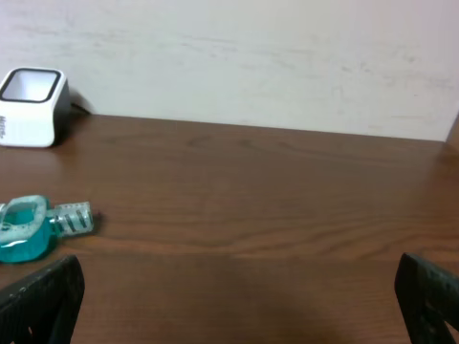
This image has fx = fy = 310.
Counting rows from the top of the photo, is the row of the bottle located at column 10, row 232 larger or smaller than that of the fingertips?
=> smaller
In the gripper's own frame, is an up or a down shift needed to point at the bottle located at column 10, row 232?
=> down
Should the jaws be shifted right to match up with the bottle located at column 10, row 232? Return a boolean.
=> false
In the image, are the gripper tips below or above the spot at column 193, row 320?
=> above
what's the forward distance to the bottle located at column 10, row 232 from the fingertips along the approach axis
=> 144 mm
